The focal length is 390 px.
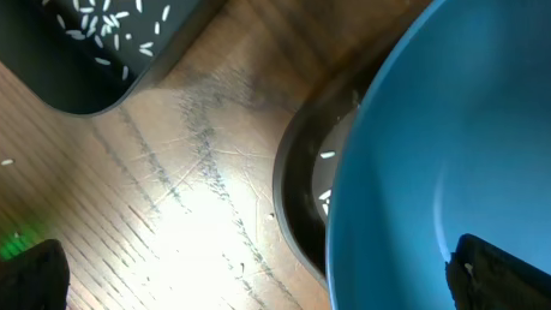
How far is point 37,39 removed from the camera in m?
0.16

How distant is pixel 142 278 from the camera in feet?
0.63

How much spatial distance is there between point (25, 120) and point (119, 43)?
0.07 metres

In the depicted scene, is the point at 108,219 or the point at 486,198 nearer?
the point at 486,198

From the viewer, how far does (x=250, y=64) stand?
163 millimetres

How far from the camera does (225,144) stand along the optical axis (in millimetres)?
172

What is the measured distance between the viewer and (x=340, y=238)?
0.395 ft

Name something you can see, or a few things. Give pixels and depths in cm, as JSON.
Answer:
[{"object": "dark-blue dish", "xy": [496, 96], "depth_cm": 14.8}, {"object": "brown serving tray", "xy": [299, 192], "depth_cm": 16.3}]

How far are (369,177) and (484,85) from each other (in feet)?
0.19

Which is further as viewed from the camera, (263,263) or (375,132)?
(263,263)

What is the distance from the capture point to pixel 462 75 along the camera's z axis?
0.13m

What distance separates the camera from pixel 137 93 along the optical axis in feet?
0.55

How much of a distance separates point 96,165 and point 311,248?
10.8 cm

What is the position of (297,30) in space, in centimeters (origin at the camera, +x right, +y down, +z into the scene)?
(0.9, -5.1, 15.7)

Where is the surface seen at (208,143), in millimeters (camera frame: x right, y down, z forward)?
(-30, -5, 173)

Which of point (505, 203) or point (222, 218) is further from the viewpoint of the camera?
point (222, 218)

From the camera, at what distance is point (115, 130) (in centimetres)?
17.8

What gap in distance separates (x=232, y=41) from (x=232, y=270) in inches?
4.11
